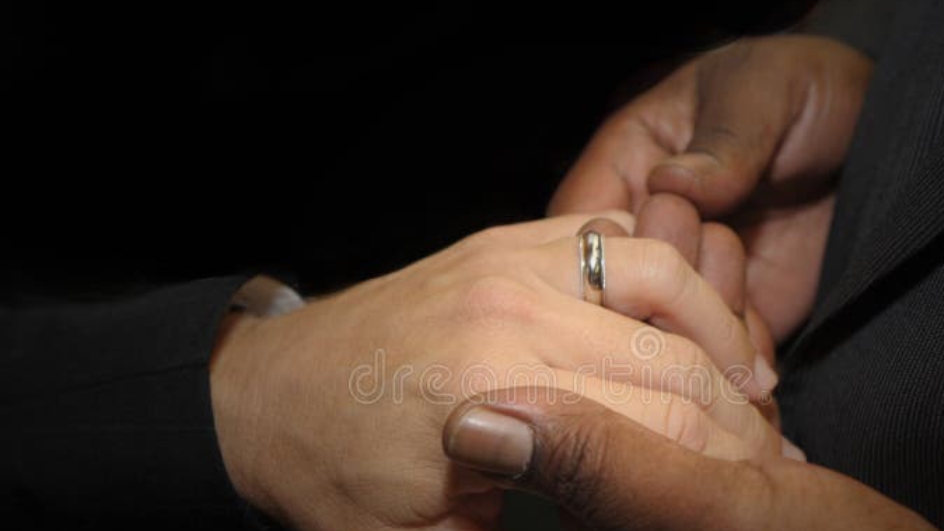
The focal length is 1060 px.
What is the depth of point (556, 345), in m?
0.267
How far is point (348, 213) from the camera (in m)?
0.312
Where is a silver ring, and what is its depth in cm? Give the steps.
Pixel: (591, 266)
Endpoints: (590, 231), (597, 306)
Size in pixels = sqrt((597 - 590)^2 + (306 - 231)^2) = 75 px
Real size ≈ 2.0 cm
Distance = focal length * real size / size in pixels = 1060 * 2.0 / 75 = 28.3 cm
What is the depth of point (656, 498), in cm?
22.2
